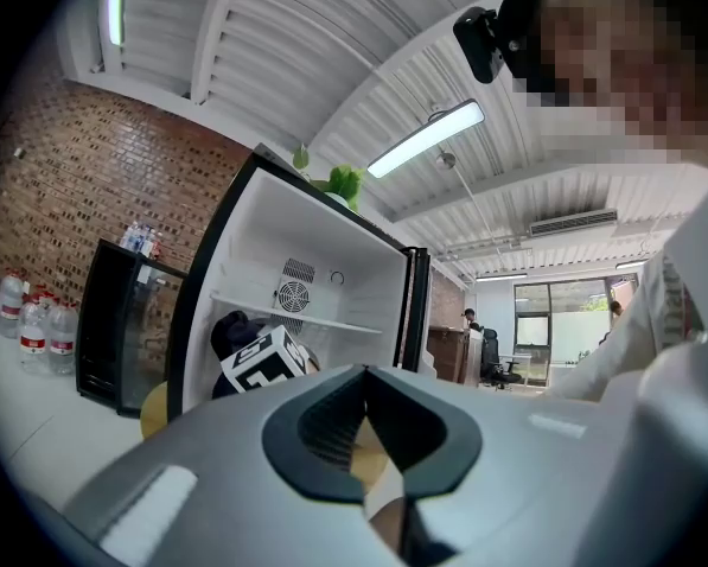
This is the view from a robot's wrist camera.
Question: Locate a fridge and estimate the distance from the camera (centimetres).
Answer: (x=303, y=253), 48 centimetres

